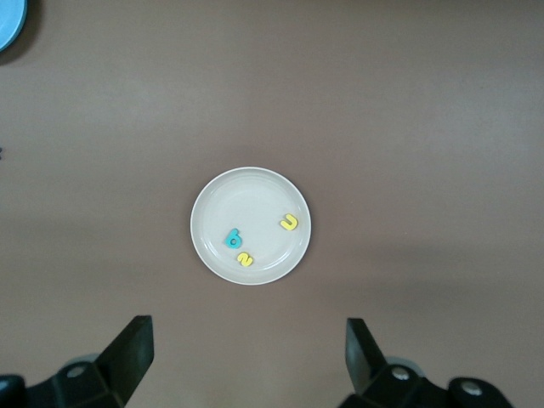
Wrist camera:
**Question:** Give a pixel on the beige plate, and its distance along the optical axis in cm.
**Answer:** (247, 200), 55.4cm

**Question:** Where along the depth axis is the spot at (526, 131), counting from the camera (cm)? Leave out the unit.
**Answer:** 53.4

**Question:** The spot at (429, 158) or the spot at (96, 385): which one is farther away from the camera?
**Answer:** spot at (429, 158)

